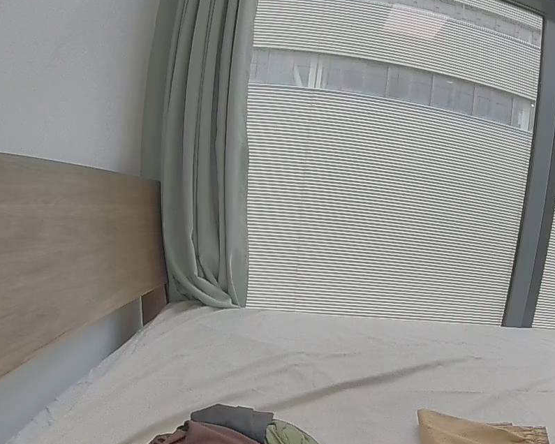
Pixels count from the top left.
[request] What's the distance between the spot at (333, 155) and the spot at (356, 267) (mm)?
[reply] 485 millimetres
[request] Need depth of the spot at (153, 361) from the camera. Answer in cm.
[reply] 87.7 centimetres
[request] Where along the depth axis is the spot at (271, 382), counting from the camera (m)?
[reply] 0.778 metres
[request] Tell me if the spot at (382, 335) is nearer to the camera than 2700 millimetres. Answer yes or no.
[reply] Yes
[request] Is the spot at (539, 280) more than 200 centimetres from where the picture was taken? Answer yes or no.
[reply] No
